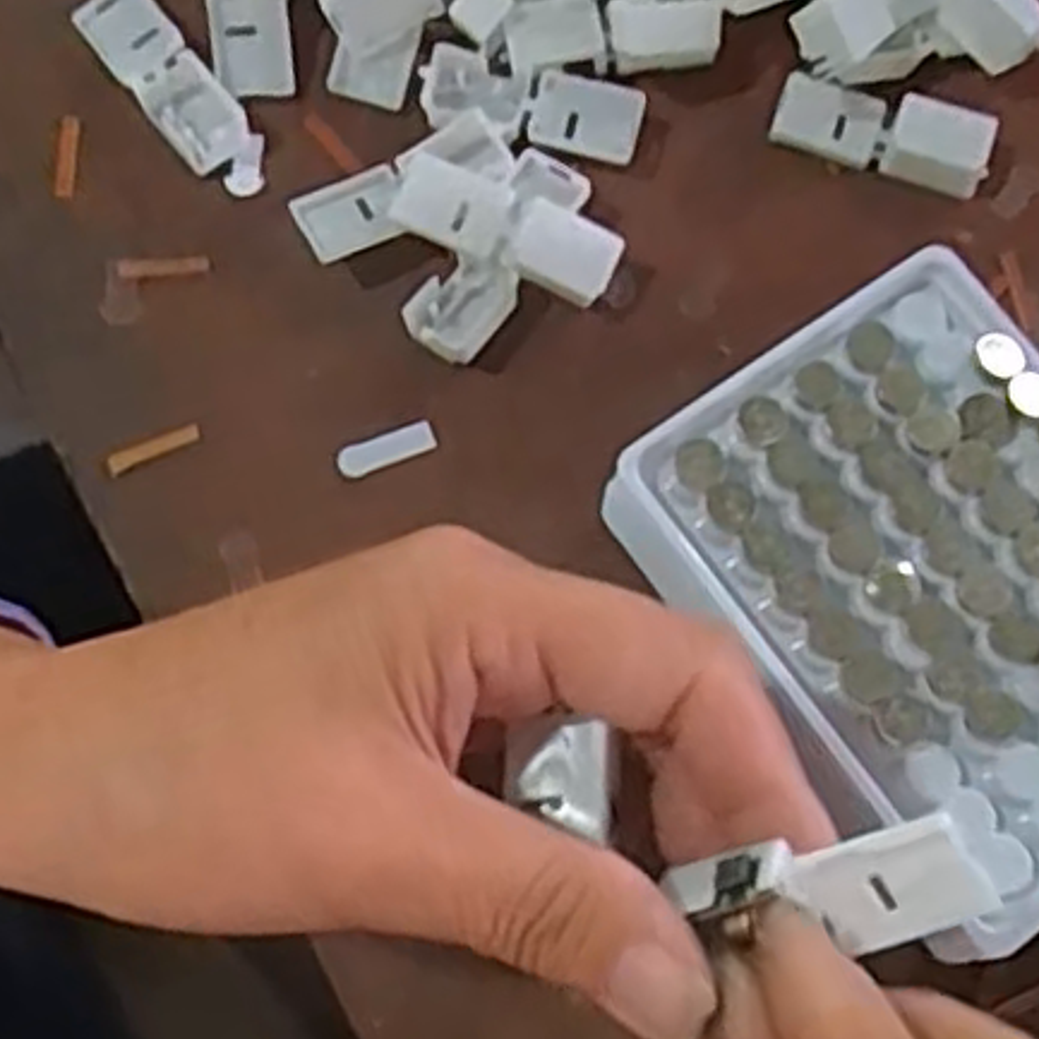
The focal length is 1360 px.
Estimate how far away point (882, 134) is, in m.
0.349
